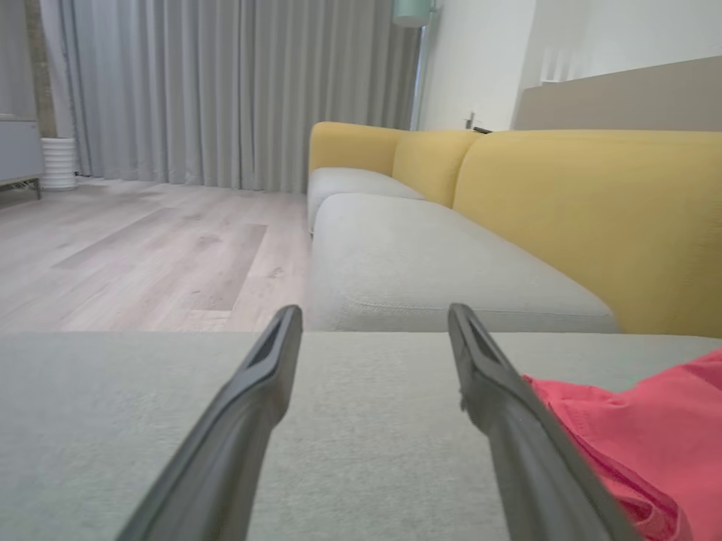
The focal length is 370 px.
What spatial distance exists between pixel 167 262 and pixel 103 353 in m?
1.343

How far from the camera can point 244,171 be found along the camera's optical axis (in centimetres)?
347.0

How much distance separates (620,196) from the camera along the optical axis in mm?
754

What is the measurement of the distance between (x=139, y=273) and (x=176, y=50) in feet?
8.468

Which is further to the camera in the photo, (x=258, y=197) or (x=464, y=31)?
(x=258, y=197)

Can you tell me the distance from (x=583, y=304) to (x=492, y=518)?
56.9 centimetres

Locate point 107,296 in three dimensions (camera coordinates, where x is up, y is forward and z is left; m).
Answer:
(-0.086, 1.209, 0.833)

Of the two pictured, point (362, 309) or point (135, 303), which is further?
point (135, 303)

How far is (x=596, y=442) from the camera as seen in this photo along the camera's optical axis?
0.211 metres

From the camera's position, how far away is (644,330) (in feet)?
2.215

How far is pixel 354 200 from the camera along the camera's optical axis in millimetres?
1327

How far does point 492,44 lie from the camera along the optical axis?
1.998m

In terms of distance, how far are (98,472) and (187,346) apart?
0.517ft

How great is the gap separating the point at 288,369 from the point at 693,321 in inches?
32.66

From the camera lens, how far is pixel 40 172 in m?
2.293

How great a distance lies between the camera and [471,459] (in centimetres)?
23.5

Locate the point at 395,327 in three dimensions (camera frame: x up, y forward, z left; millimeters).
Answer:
(-91, 572, -55)

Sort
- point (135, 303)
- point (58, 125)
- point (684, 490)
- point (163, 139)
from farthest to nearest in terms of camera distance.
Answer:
point (163, 139) → point (58, 125) → point (135, 303) → point (684, 490)

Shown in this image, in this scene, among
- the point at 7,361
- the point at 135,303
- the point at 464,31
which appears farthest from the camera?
the point at 464,31

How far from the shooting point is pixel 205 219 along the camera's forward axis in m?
2.296

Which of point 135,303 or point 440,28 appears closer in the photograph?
point 135,303

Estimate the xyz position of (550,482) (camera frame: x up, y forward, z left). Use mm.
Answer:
(-34, 56, -31)

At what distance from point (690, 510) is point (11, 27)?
12.120ft
